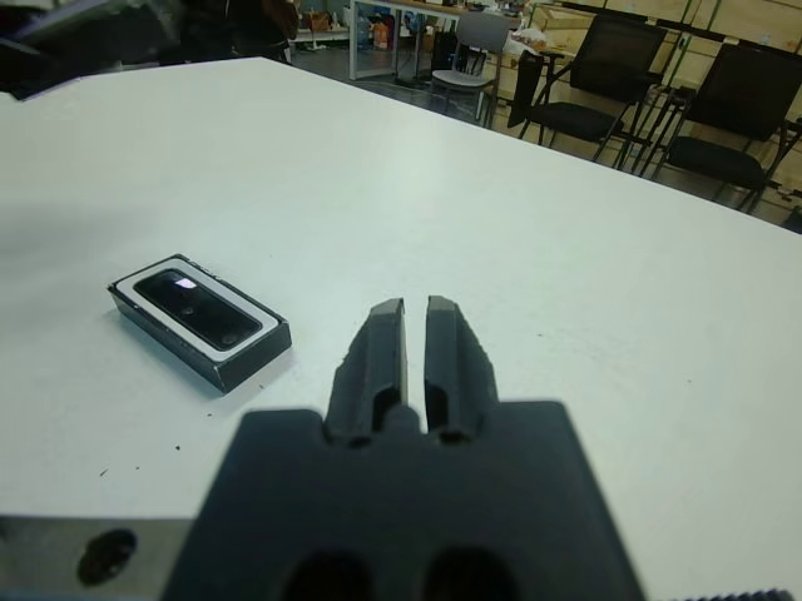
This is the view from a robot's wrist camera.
> i wonder if the box at (213, 326) is wider than 20 mm
True or false?
true
> How far off is the box at (213, 326) from whoever took this picture, in mm?
212
